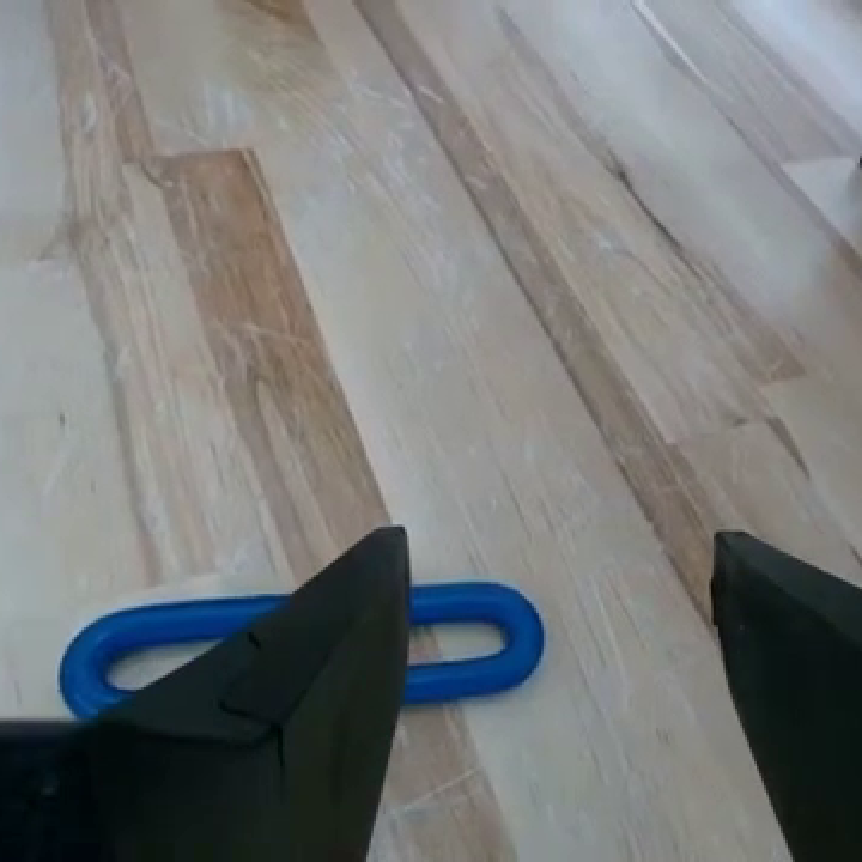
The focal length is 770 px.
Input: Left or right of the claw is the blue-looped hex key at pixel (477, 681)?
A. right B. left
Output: B. left
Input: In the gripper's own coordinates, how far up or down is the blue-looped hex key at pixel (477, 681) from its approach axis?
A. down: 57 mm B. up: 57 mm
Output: A. down: 57 mm
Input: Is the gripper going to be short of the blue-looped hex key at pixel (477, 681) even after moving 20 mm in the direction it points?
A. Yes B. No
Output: A. Yes
